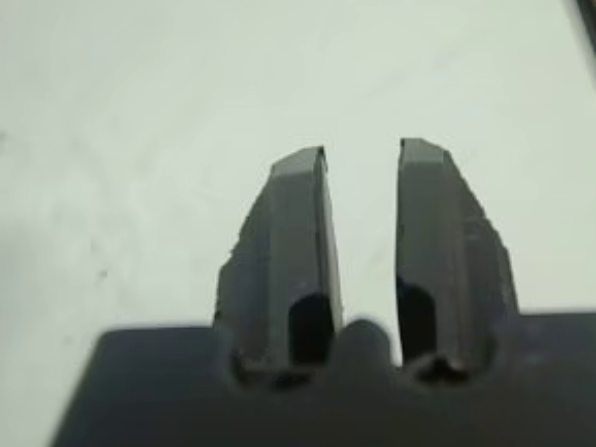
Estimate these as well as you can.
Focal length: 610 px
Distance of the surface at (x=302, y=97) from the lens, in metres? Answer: 0.247m
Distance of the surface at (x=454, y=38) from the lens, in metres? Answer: 0.328m
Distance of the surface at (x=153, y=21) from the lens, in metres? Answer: 0.207m
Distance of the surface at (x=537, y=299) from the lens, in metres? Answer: 0.344m
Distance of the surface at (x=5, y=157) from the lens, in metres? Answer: 0.172m
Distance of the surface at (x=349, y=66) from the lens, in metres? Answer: 0.268m
